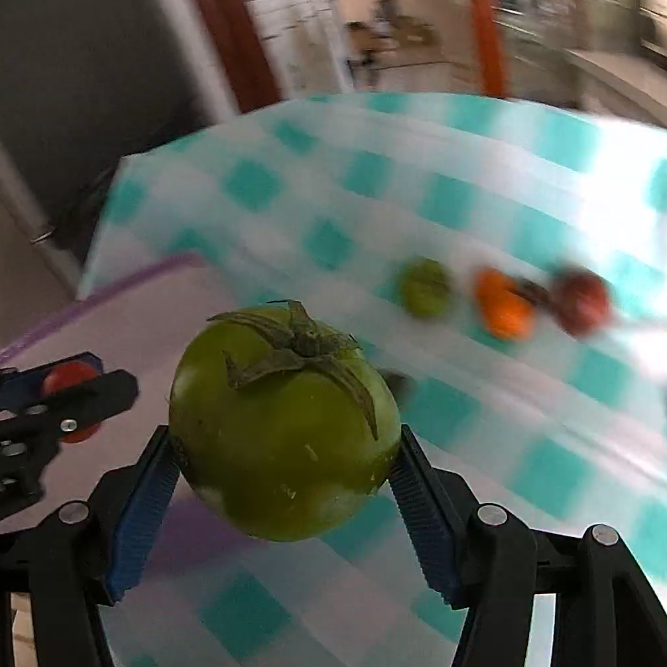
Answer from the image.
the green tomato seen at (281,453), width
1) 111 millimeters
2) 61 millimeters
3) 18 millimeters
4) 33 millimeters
2
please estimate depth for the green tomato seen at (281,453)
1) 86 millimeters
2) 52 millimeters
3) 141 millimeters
1
